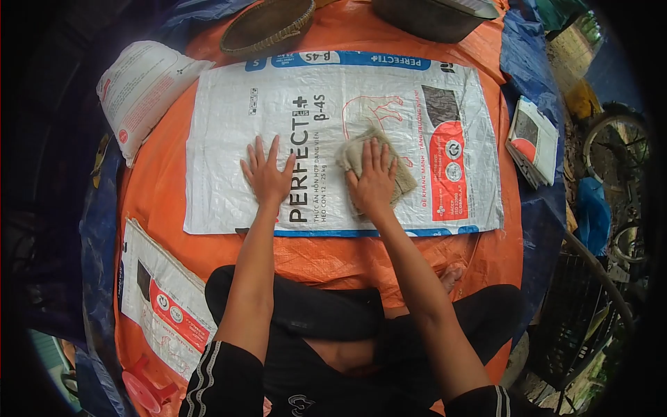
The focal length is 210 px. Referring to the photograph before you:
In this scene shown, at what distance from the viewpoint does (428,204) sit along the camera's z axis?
48.1 centimetres

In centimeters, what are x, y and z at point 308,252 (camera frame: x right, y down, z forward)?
(-5.1, 10.1, 47.1)

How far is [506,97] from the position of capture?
1.612 feet

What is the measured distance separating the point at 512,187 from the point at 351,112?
520mm

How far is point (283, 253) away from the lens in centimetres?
46.2

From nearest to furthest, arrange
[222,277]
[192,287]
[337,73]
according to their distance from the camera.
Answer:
1. [222,277]
2. [192,287]
3. [337,73]

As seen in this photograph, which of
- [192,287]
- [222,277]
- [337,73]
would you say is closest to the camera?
[222,277]

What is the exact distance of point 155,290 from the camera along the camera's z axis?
437 millimetres

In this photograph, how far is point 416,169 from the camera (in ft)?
1.58

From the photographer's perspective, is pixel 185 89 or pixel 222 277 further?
pixel 185 89

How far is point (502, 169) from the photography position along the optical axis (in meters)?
0.48

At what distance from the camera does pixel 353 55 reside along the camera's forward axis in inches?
18.62

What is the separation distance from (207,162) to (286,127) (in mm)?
227

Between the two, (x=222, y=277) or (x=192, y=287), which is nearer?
(x=222, y=277)

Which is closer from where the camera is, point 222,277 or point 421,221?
point 222,277

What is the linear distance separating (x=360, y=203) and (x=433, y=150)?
23.6cm

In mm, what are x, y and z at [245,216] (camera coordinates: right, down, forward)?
(-203, 22, 479)

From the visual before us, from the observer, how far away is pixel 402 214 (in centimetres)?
48.1

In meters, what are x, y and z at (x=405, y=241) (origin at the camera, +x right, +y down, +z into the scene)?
(0.133, 0.062, 0.369)

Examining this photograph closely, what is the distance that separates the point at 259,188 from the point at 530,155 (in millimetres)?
770

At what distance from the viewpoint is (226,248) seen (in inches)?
18.65

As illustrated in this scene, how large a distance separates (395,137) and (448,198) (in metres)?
0.20

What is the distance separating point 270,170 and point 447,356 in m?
0.49
